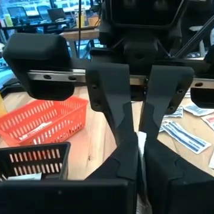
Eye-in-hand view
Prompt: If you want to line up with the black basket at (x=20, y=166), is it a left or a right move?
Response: left

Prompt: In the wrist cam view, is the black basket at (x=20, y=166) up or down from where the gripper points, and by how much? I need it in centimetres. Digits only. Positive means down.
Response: 12

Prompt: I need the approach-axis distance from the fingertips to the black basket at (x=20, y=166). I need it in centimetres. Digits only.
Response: 14

